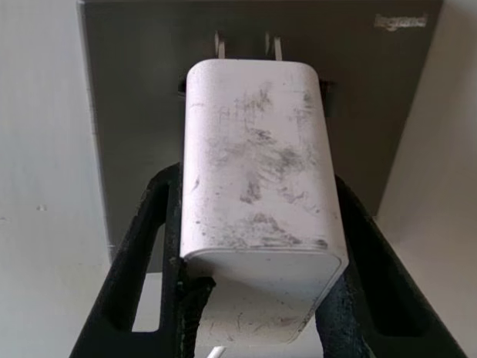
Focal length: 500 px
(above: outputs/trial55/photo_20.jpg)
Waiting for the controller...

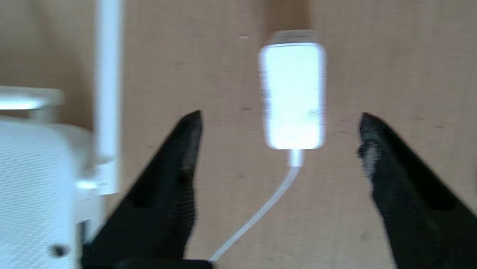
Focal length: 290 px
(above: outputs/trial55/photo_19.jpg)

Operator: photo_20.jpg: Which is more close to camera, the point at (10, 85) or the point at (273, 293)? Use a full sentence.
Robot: Comparing the point at (10, 85) with the point at (273, 293), the nearer to the camera is the point at (273, 293).
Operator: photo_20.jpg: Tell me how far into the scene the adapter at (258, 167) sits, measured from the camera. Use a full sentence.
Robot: The camera is separated from the adapter at (258, 167) by 9.9 cm.
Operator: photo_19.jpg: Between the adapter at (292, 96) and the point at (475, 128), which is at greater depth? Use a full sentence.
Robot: Measured from the camera, the farther of the adapter at (292, 96) and the point at (475, 128) is the point at (475, 128).
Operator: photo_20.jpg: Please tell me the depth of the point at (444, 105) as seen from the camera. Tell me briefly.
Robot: The depth of the point at (444, 105) is 15.9 cm.
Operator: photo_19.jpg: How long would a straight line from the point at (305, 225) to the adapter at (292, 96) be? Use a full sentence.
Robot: The straight-line distance between the point at (305, 225) and the adapter at (292, 96) is 11.4 cm.
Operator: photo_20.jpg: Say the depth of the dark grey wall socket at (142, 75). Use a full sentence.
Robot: The image puts the dark grey wall socket at (142, 75) at a depth of 12.7 cm.
